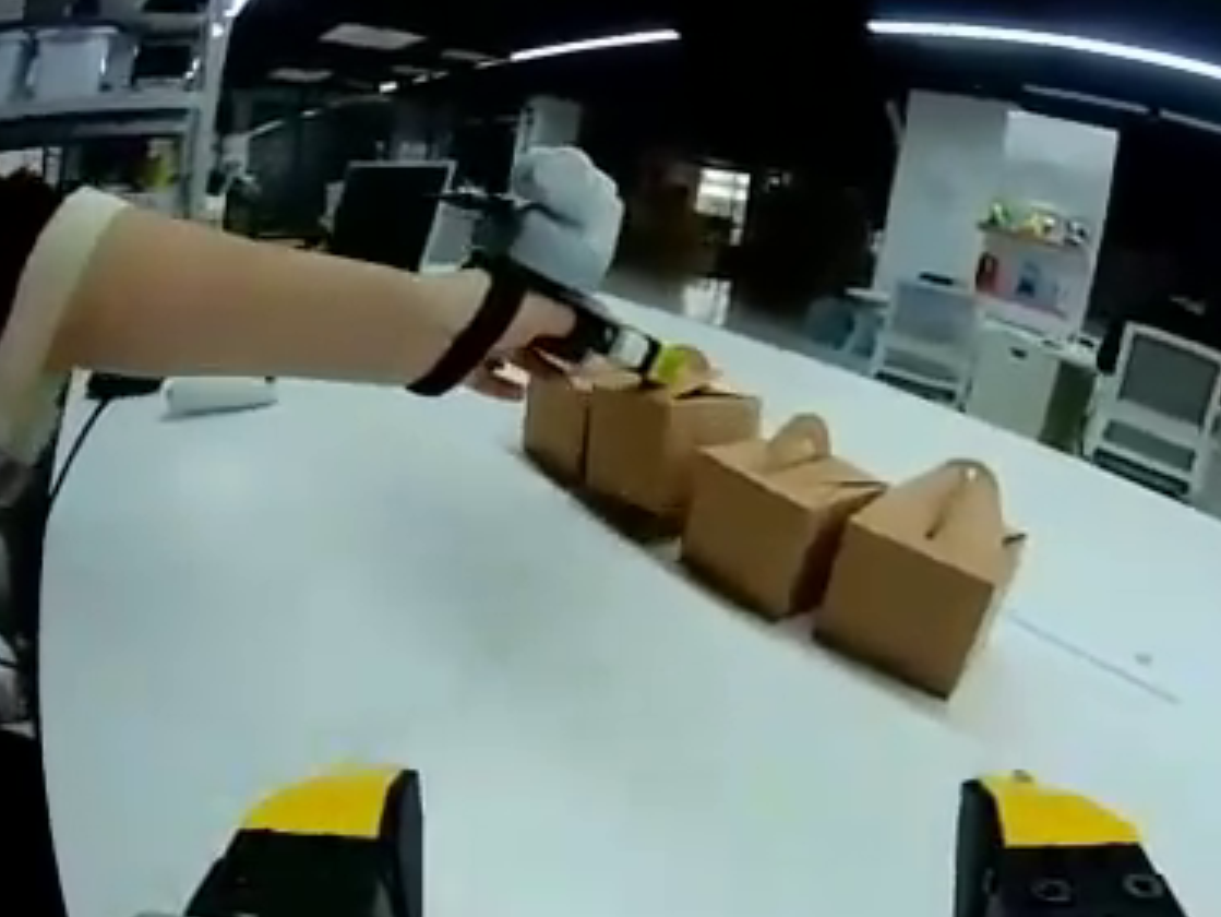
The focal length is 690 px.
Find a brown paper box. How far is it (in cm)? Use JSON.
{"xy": [646, 440], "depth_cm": 51.3}
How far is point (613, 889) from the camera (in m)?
0.229
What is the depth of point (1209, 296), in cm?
366.5
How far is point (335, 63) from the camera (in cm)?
465.5
